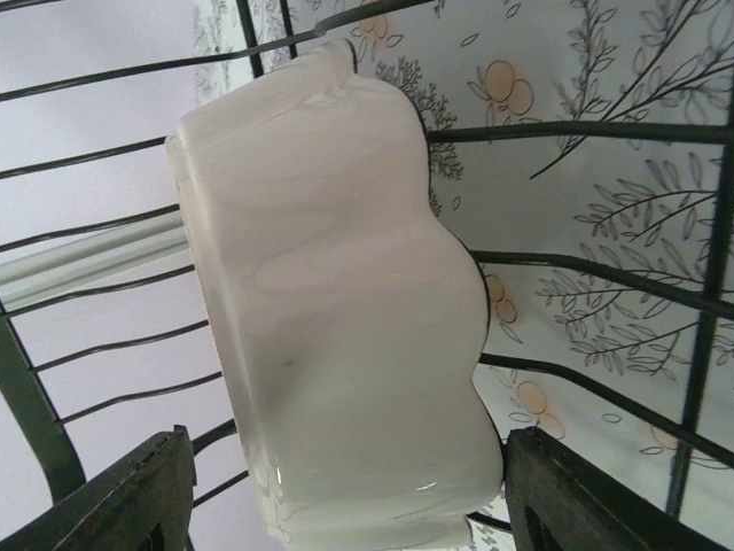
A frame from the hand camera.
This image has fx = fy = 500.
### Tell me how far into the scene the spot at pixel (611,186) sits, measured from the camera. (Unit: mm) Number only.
110

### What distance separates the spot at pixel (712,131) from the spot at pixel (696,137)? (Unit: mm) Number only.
3

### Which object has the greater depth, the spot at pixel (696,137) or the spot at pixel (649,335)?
spot at pixel (649,335)

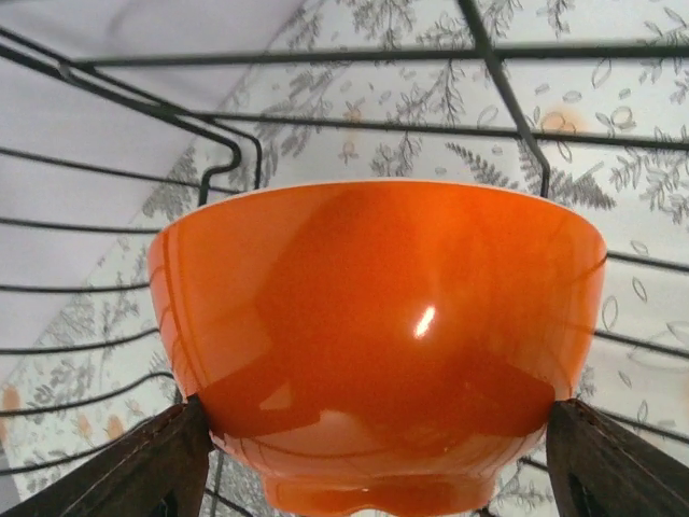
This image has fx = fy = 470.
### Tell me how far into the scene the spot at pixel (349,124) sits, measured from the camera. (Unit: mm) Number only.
229

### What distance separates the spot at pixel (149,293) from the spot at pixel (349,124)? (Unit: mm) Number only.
175

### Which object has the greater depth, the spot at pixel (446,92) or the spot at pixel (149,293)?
spot at pixel (149,293)

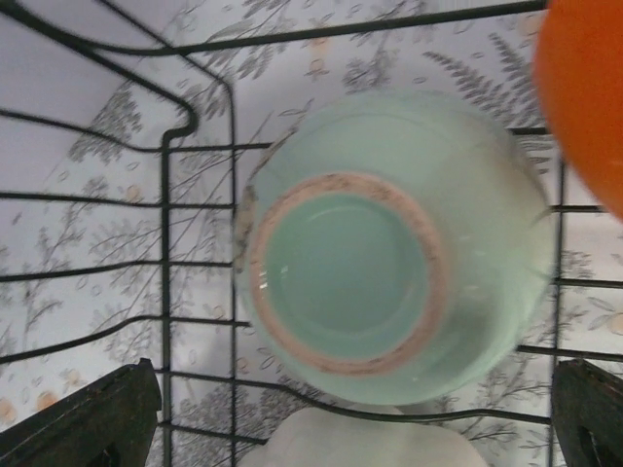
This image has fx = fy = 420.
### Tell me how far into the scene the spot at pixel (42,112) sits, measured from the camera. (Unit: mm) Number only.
245

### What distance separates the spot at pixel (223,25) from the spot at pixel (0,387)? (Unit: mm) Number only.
263

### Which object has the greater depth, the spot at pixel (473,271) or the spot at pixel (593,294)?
spot at pixel (593,294)

